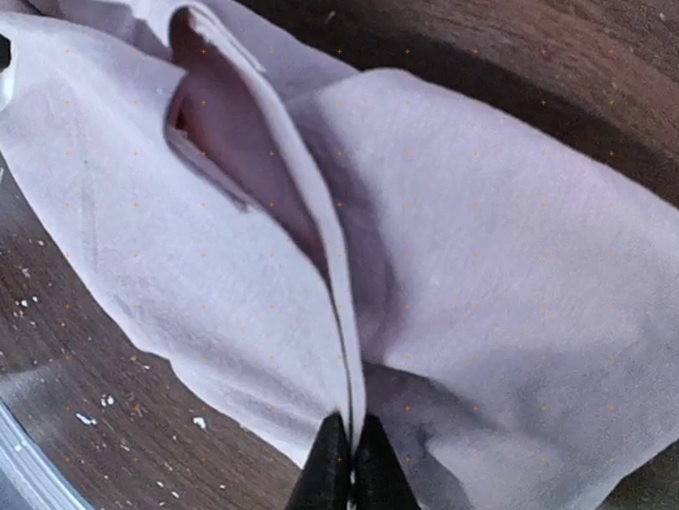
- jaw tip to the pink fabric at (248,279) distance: 4.3 centimetres
